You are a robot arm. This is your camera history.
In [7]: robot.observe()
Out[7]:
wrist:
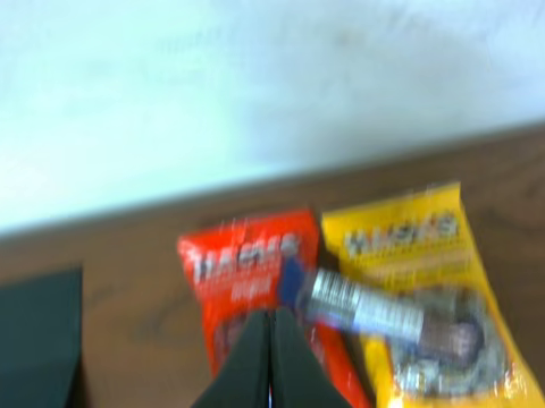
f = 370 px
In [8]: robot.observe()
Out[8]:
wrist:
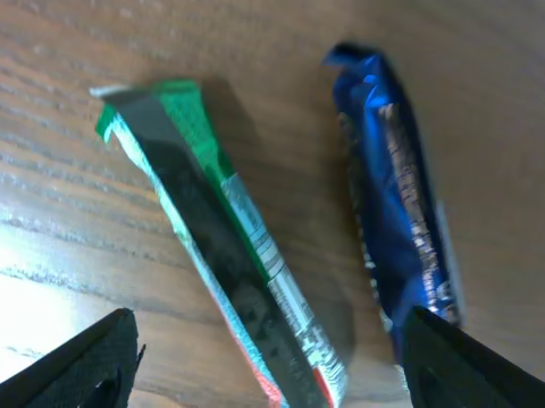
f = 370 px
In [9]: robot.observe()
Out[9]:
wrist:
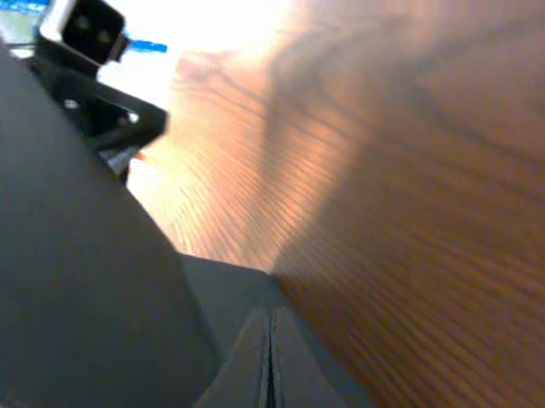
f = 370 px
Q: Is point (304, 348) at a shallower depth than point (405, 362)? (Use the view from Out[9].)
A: yes
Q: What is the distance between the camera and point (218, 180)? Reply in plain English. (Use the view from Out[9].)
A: The distance from the camera to point (218, 180) comes out to 0.452 m.
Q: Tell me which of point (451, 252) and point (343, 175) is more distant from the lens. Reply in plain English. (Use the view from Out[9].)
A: For point (451, 252) versus point (343, 175), the deeper object is point (343, 175).
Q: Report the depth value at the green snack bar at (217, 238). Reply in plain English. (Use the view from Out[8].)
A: The green snack bar at (217, 238) is at a depth of 0.107 m.
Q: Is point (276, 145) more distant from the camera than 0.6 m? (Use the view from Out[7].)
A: no
